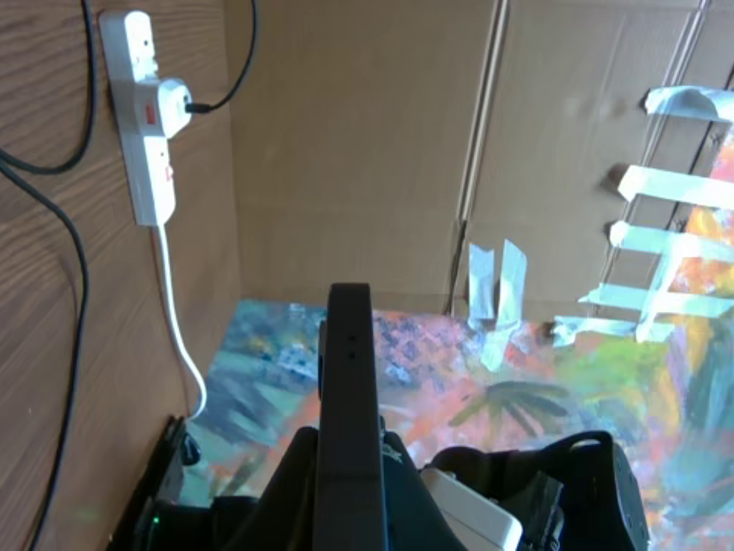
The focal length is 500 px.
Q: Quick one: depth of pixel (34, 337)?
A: 14.5in
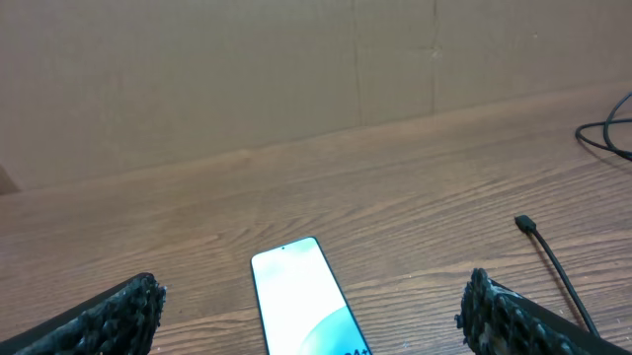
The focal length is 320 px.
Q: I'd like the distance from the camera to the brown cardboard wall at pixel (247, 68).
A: 22.1in
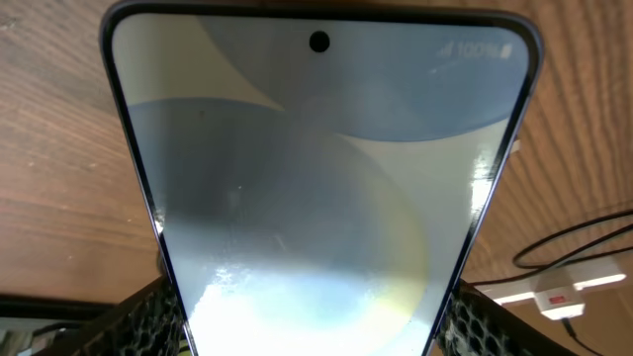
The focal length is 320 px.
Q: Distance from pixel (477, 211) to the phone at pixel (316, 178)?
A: 1.4in
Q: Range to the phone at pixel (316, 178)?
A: 2.7in
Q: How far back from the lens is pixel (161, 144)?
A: 2.6in
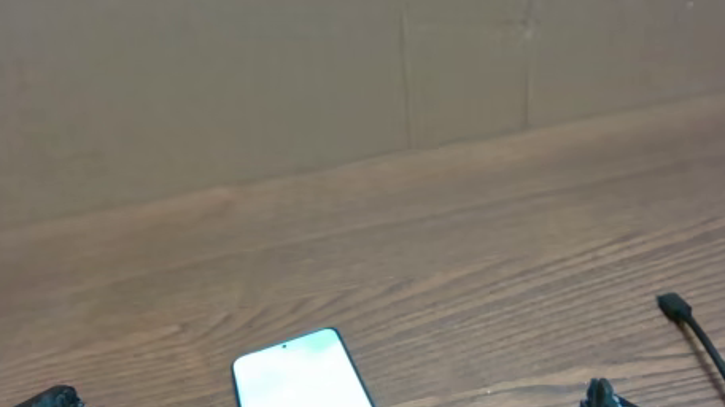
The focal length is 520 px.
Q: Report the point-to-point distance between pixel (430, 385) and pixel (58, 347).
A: 11.5in
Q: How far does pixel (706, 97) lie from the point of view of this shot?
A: 26.2in
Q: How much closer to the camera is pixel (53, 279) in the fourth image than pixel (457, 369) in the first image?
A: 26.3in
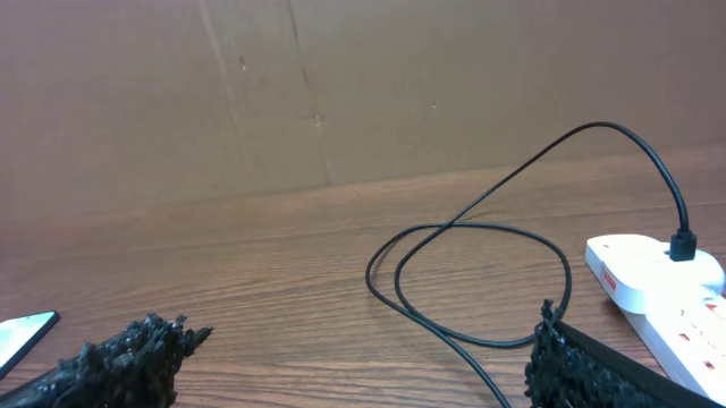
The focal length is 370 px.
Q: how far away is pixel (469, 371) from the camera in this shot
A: 11.2in
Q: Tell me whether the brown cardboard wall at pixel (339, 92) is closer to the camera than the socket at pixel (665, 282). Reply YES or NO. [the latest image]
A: NO
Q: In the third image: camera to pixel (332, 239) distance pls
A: 3.0in
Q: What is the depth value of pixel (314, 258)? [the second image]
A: 13.0in
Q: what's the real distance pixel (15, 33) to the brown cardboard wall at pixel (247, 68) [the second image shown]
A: 14.0in
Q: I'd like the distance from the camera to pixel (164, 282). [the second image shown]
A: 13.7in
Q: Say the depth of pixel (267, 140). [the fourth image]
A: 24.0in
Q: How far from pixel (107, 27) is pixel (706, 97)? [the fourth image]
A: 27.9in
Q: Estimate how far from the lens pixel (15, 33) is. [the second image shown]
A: 19.5in
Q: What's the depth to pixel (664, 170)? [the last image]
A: 10.6in
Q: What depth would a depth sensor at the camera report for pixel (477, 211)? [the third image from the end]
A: 2.8in
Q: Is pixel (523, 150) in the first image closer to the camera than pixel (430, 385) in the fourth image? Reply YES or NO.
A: NO
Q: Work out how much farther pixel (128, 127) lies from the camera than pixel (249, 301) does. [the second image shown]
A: 10.8in
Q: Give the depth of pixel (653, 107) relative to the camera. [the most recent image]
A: 21.0in
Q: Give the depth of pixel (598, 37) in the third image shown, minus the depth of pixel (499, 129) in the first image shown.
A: -30.1in
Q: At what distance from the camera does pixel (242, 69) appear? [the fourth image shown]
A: 22.5in
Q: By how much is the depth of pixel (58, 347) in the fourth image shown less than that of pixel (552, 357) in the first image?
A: 29.1in
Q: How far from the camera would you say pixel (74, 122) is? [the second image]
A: 22.3in
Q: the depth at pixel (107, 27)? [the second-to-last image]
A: 21.0in
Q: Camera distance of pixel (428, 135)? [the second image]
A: 21.9in
